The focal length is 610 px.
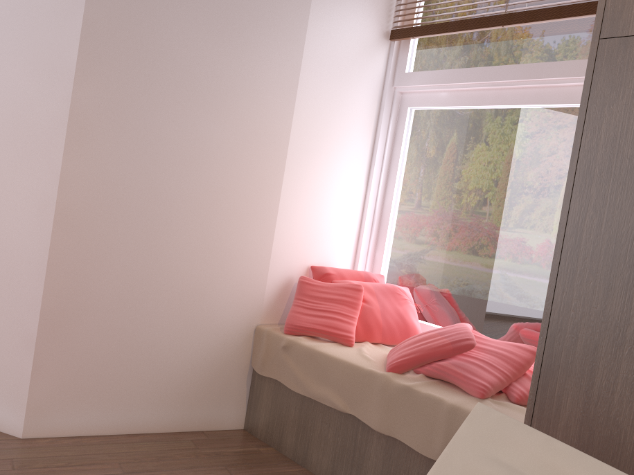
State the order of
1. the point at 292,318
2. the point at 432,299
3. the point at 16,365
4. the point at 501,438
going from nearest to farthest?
the point at 501,438, the point at 16,365, the point at 292,318, the point at 432,299

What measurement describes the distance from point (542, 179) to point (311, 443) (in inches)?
61.7

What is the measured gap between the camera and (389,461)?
2.38 metres

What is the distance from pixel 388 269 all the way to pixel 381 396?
1.10 m

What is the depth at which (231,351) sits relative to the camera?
2.96m

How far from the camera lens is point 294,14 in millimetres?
2921

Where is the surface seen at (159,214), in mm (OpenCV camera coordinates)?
(-700, -100, 2712)

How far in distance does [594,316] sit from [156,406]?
1.91 meters

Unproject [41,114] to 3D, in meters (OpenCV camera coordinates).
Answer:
(-1.14, -0.51, 2.52)

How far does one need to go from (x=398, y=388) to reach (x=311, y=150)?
1.30 meters

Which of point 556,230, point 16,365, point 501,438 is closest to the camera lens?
point 501,438

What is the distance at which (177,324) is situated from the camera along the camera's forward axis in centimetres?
281

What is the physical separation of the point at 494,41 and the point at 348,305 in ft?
4.76

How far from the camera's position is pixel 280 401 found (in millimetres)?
2867

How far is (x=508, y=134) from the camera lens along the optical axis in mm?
2936

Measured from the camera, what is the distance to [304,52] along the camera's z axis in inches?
117

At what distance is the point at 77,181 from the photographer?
2.53 meters

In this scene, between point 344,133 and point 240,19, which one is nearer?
point 240,19

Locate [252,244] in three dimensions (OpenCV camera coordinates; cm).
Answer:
(-31, 4, 295)

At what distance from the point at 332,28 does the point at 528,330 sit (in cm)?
173

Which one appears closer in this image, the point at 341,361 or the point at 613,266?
the point at 613,266

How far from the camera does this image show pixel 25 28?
255 cm

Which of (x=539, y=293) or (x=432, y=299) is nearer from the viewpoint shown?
(x=539, y=293)
